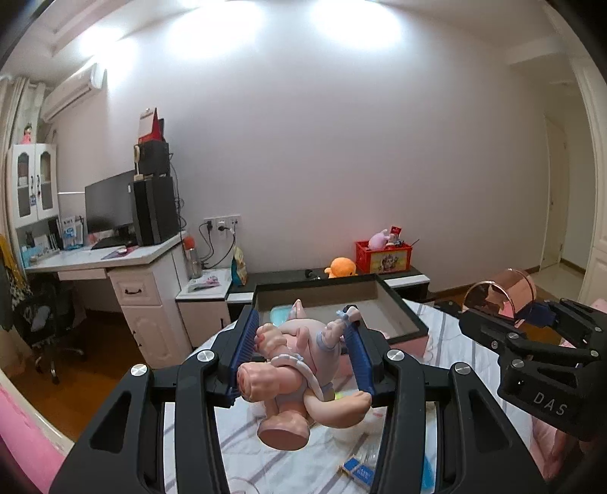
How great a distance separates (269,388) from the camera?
72 mm

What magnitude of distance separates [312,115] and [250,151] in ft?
1.478

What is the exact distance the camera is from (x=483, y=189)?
4.884 feet

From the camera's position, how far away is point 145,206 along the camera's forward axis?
1030mm

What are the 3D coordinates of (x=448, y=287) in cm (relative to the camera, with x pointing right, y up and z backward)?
(131.1, -32.7, -170.7)

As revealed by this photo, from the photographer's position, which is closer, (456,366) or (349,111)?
(456,366)

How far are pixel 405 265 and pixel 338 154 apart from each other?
812 millimetres

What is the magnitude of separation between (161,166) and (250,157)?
542 millimetres

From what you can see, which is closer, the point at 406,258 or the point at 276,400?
the point at 276,400

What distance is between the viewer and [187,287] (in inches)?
47.62

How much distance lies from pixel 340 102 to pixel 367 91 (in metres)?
0.222

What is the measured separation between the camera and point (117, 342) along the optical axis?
1.295 meters

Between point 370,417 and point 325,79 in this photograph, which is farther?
point 325,79

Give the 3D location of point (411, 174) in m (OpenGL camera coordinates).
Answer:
(0.786, 0.524, -1.425)

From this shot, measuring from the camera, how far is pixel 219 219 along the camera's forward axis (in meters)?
1.412

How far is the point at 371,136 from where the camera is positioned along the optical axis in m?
1.341

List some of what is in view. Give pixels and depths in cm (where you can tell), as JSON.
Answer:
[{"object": "white desk", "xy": [125, 266], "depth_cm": 91.5}, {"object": "canister", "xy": [500, 300]}, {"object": "black-rimmed pink box", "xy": [401, 303], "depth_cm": 39.1}, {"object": "striped bed cover", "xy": [458, 349], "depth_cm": 30.3}, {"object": "pink pig figurine", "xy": [291, 364], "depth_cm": 8.2}]

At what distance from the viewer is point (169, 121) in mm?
1209
